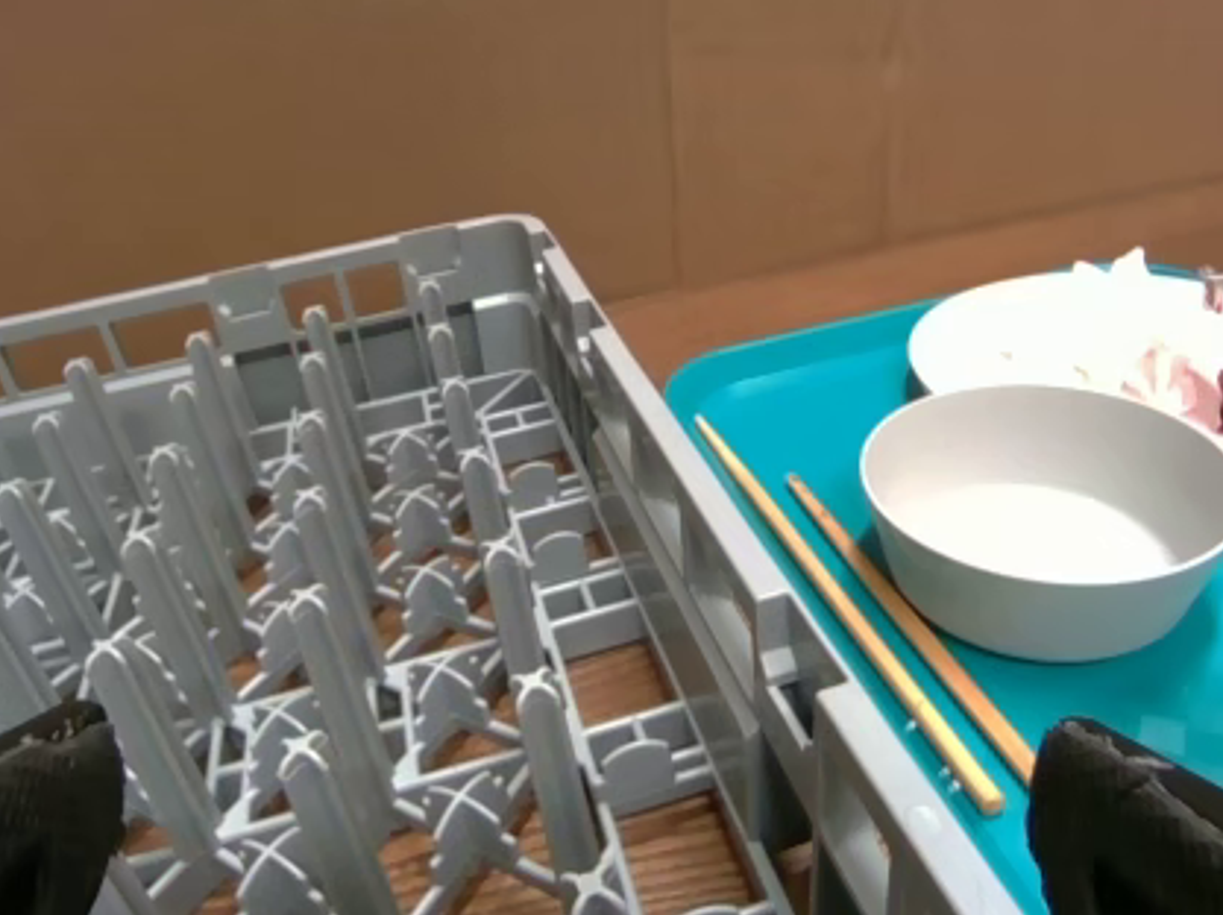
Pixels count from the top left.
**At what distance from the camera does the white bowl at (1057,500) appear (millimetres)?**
366 millimetres

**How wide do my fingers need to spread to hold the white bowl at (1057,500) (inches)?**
4 inches

